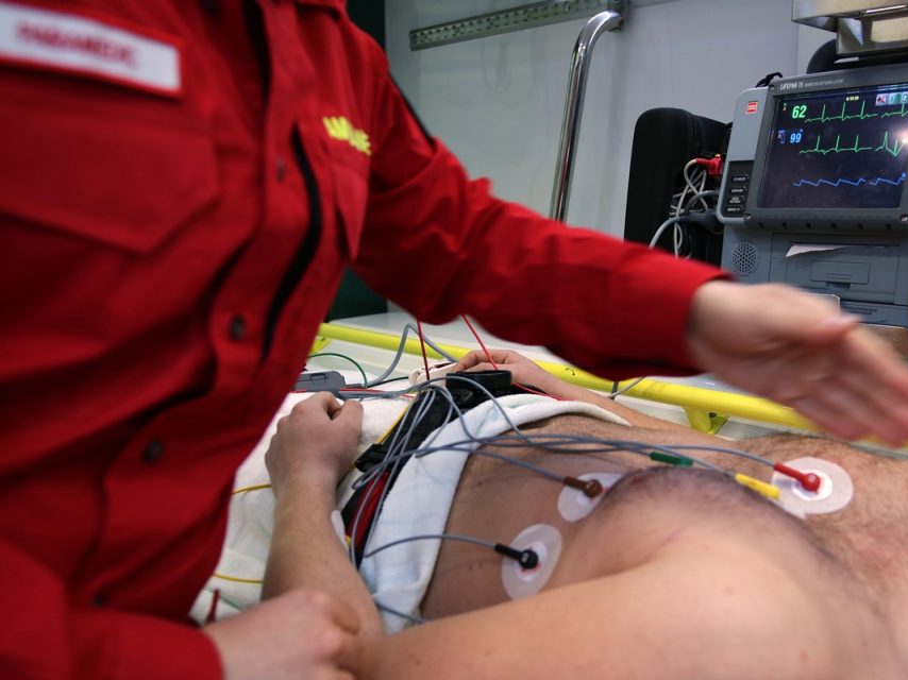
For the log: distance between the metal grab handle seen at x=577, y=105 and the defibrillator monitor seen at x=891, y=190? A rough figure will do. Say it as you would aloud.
fifty-six centimetres

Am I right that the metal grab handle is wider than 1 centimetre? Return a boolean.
true

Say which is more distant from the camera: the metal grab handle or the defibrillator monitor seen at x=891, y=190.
the metal grab handle

